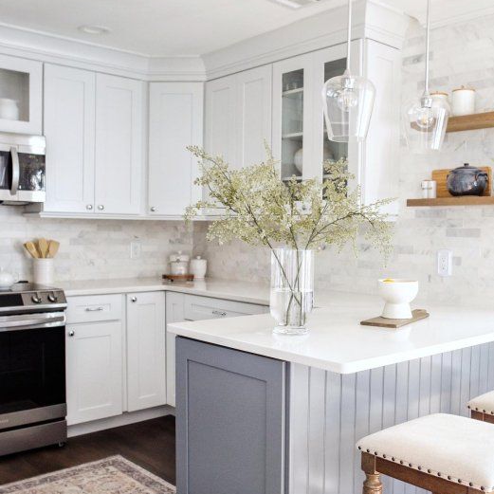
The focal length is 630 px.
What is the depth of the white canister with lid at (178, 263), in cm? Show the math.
Edge pixels: (178, 252), (178, 275)
Actual size ≈ 16.6 cm
Size in pixels = 275 - 252 = 23 px
Depth = focal length × actual size / size in pixels = 630 × 16.6 / 23 = 454.7 cm
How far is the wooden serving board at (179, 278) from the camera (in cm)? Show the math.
Edge pixels: (162, 278), (193, 278)
Actual size ≈ 22.0 cm
Size in pixels = 193 - 162 = 31 px
Depth = focal length × actual size / size in pixels = 630 × 22.0 / 31 = 447.1 cm
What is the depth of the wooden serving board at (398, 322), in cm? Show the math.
Edge pixels: (360, 325), (428, 312)
Actual size ≈ 26.3 cm
Size in pixels = √((428 - 360)² + (325 - 312)²) = 69 px
Depth = focal length × actual size / size in pixels = 630 × 26.3 / 69 = 240.1 cm
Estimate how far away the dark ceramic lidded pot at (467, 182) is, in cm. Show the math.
Edge pixels: (446, 180), (489, 180)
Actual size ≈ 20.0 cm
Size in pixels = 489 - 446 = 43 px
Depth = focal length × actual size / size in pixels = 630 × 20.0 / 43 = 293.0 cm
